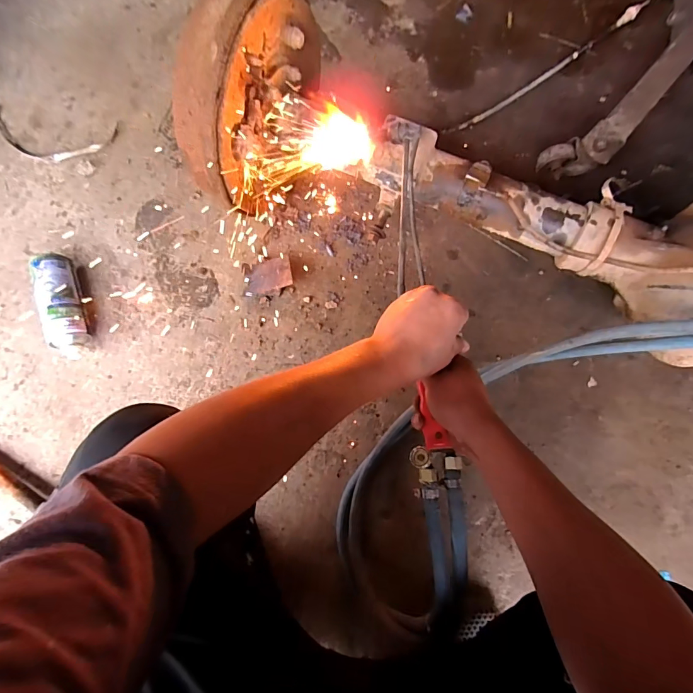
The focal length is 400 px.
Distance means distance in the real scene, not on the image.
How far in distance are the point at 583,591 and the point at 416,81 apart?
88.9 cm

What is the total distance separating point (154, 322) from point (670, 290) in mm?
816

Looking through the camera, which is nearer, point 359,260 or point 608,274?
point 608,274

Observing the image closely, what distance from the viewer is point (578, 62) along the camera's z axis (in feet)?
2.613

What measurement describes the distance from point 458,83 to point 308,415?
791 millimetres

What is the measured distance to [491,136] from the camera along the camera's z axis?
780mm

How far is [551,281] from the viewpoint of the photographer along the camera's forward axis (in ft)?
2.368

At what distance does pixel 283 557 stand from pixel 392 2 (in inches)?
43.05

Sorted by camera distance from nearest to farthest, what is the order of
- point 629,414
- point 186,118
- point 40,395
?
point 186,118, point 629,414, point 40,395

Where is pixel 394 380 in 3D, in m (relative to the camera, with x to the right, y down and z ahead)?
(0.047, 0.034, 0.378)

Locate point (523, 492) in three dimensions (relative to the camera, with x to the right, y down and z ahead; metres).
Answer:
(0.158, 0.131, 0.339)

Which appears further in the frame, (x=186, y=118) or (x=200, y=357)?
(x=200, y=357)

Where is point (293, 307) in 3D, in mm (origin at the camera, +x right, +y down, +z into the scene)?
(-97, -69, 746)

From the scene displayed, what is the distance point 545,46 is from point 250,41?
63.2cm

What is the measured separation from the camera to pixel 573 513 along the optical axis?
0.317 meters

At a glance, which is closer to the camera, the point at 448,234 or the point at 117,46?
the point at 448,234

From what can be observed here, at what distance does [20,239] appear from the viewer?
0.797 metres

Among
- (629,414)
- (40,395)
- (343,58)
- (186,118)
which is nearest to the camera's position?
(186,118)

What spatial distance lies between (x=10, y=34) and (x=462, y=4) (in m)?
0.901

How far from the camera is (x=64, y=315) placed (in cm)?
70.2

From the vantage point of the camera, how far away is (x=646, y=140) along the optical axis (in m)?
0.767

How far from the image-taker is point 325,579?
2.116 ft

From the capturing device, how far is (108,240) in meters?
0.786
